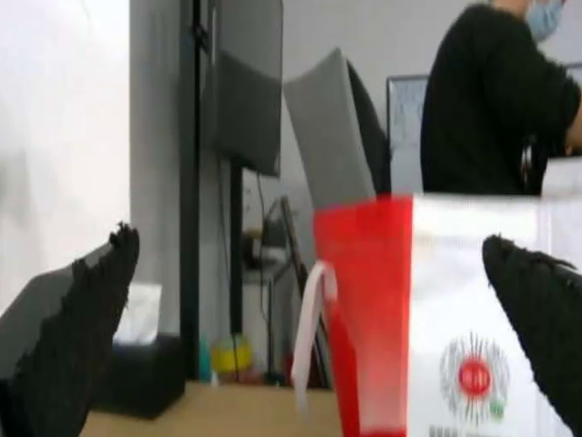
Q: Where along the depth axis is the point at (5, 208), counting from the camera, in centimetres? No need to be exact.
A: 97
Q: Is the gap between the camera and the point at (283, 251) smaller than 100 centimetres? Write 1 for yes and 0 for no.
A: 0
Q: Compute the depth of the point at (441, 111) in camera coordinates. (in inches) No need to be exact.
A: 50
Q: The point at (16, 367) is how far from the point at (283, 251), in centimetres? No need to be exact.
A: 263
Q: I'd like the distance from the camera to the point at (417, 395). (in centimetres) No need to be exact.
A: 30
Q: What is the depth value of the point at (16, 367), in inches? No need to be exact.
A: 3
